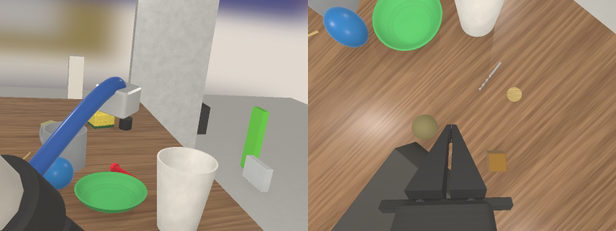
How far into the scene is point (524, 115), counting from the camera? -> Approximately 21.8 centimetres
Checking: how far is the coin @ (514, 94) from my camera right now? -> Approximately 21.9 centimetres
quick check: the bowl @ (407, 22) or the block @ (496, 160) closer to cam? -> The block
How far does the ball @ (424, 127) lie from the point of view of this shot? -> Approximately 18.8 centimetres
